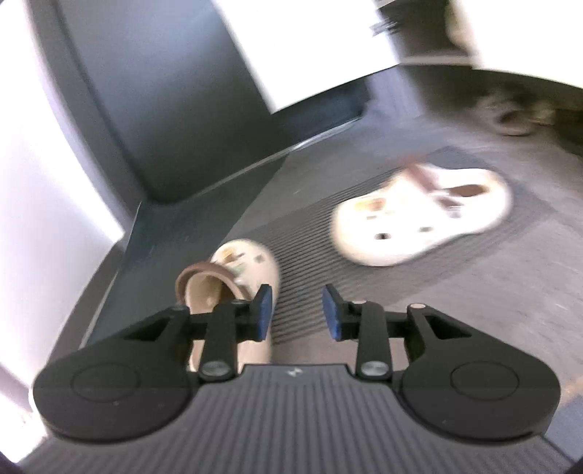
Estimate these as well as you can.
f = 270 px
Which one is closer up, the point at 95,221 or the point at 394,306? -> The point at 394,306
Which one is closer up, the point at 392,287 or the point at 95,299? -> The point at 392,287
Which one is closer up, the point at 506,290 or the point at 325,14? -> The point at 506,290
